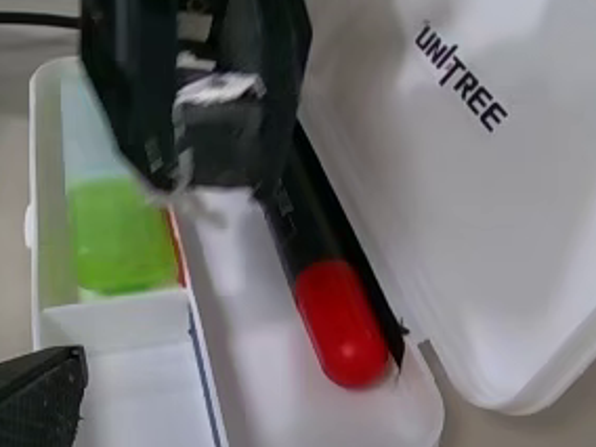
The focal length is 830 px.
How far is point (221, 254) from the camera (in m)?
0.251
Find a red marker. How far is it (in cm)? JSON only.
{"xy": [338, 322], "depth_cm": 20.8}
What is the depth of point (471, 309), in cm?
19.9
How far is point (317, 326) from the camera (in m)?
0.211
